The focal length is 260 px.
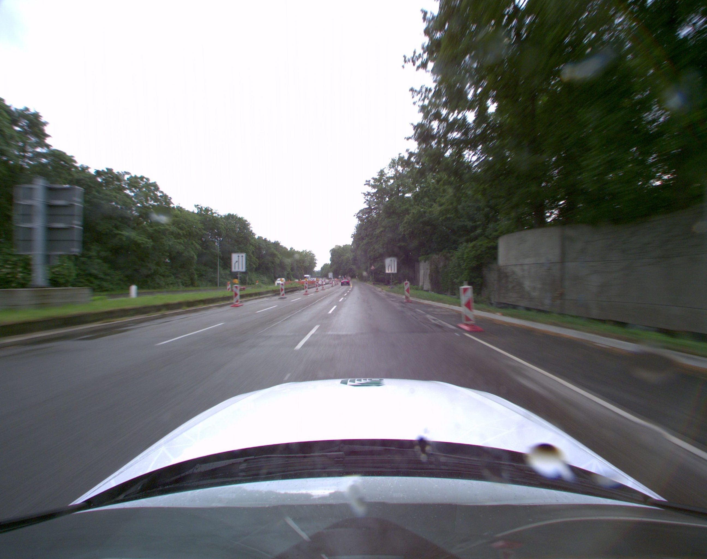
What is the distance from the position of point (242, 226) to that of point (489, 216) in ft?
166

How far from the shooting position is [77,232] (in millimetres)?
9790

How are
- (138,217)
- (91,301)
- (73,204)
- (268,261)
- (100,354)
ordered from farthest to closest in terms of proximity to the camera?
1. (268,261)
2. (138,217)
3. (91,301)
4. (73,204)
5. (100,354)

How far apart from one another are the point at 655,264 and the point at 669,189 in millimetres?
3352

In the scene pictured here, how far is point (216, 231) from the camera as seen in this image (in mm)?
50210

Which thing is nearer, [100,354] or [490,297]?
[100,354]

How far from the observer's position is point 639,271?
913 cm

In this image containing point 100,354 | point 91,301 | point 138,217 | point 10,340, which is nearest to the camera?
point 100,354

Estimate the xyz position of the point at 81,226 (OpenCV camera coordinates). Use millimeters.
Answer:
(-10329, -1896, 9861)

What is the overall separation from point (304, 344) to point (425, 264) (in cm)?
2666

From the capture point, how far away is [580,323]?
7.58 meters

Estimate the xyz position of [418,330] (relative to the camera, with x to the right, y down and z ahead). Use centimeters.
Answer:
(174, 151, 769)

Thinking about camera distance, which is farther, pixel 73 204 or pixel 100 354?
pixel 73 204

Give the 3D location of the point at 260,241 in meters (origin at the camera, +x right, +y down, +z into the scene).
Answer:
(-27.66, -10.18, 74.62)

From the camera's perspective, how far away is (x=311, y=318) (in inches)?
404

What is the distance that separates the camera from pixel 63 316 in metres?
8.10

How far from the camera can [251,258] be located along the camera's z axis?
6510cm

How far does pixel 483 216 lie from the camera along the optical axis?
24444 mm

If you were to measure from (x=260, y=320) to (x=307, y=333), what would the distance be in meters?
3.44

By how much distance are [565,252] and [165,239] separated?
40314mm

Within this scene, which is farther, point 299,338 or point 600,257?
point 600,257

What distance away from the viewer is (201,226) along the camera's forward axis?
156 ft

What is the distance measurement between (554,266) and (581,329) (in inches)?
222
